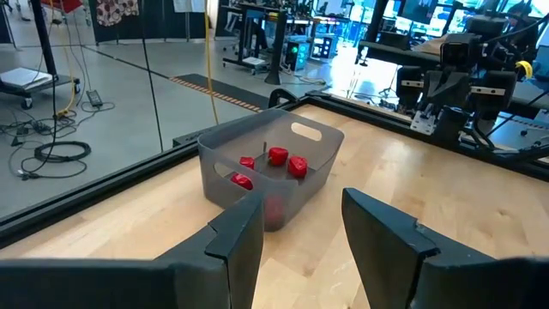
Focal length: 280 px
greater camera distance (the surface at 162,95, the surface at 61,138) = surface at 162,95
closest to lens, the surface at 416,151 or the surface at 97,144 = surface at 416,151
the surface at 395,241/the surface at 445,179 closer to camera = surface at 395,241
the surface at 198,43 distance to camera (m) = 5.69
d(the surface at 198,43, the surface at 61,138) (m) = 4.27
